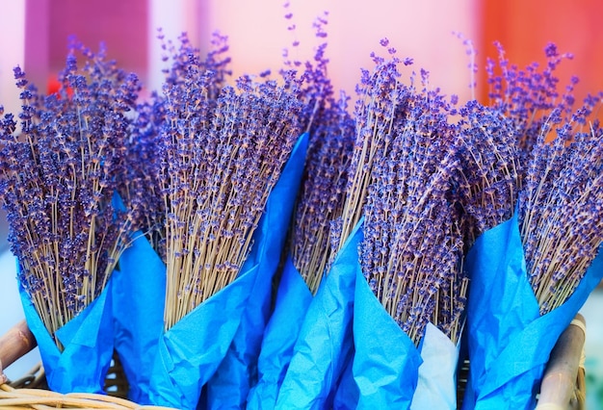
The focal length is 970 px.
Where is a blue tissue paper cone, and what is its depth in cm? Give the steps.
Position in the image: (139, 313)
Edges: (137, 401), (141, 232)
Apparent size = sqrt((141 - 137)^2 + (401 - 232)^2) = 169 px
True size ≈ 16.1 cm
Distance = focal length * true size / apparent size = 970 * 16.1 / 169 = 92.4 cm
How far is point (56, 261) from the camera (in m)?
0.874
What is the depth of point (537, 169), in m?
0.840
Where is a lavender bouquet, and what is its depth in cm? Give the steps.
Position in the image: (150, 220)
Edges: (130, 397), (182, 36)
Apparent size = sqrt((182 - 130)^2 + (397 - 36)^2) = 365 px
True size ≈ 35.0 cm
Distance = focal length * true size / apparent size = 970 * 35.0 / 365 = 93.0 cm
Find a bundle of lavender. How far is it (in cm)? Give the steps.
Position in the image: (307, 224)
Edges: (273, 406), (325, 16)
Apparent size = sqrt((325 - 273)^2 + (406 - 16)^2) = 393 px
True size ≈ 37.1 cm
Distance = focal length * true size / apparent size = 970 * 37.1 / 393 = 91.6 cm
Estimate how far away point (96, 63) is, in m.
0.984
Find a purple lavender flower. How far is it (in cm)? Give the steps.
Position in the image: (406, 200)
Edges: (386, 41), (418, 342)
Apparent size = sqrt((418 - 386)^2 + (342 - 41)^2) = 303 px
True size ≈ 25.9 cm
Distance = focal length * true size / apparent size = 970 * 25.9 / 303 = 82.9 cm
